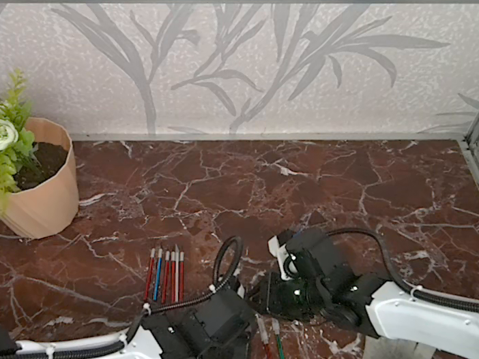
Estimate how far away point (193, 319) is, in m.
0.670
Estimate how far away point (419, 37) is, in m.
1.067
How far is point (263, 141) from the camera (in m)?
1.239
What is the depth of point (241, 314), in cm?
66.4
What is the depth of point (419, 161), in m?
1.191
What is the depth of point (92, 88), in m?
1.168
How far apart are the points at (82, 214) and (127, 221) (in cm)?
10.2
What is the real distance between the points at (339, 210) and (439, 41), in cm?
41.7
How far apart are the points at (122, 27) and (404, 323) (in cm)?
78.8
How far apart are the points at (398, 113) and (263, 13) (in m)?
0.447
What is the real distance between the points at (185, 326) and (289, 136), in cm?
71.1
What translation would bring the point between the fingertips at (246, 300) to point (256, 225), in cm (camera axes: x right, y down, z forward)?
3.5, -11.4, 19.4
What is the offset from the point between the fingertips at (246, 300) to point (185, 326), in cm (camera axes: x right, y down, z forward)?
-9.6, -1.4, -21.1
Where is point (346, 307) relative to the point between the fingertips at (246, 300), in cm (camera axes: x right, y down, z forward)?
11.8, -4.1, -21.6
